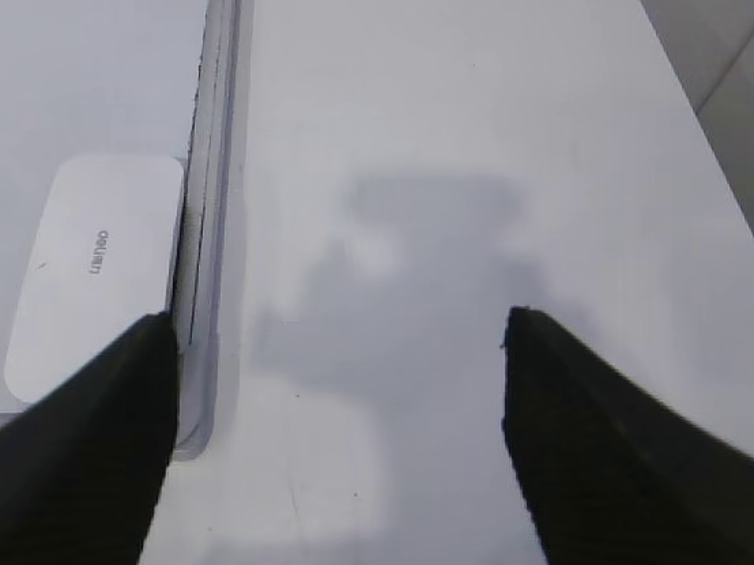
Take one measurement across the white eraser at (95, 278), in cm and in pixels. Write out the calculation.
Physical size ≈ 6.4 cm
Opposite edges: (28, 263), (169, 296)
Size in pixels = √((169 - 28)² + (296 - 263)²) = 145 px
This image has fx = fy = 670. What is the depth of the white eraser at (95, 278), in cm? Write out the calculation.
Distance = focal length · physical size / size in pixels = 670 · 6.4 / 145 = 29.6 cm
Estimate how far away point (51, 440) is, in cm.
7.8
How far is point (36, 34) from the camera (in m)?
0.431
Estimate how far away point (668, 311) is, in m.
0.356
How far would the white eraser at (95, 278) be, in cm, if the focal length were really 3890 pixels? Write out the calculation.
Distance = focal length · physical size / size in pixels = 3890 · 6.4 / 145 = 171.7 cm
